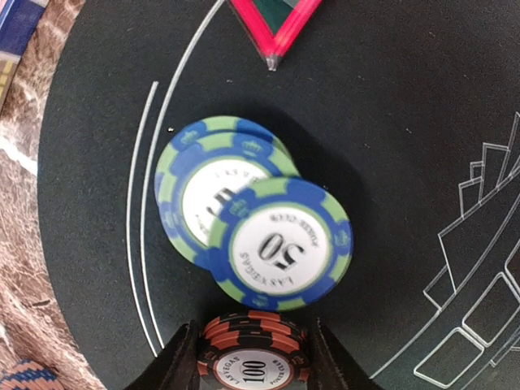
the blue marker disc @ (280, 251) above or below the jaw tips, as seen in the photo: Above.
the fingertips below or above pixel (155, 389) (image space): Above.
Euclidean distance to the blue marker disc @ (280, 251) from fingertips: 43 millimetres.
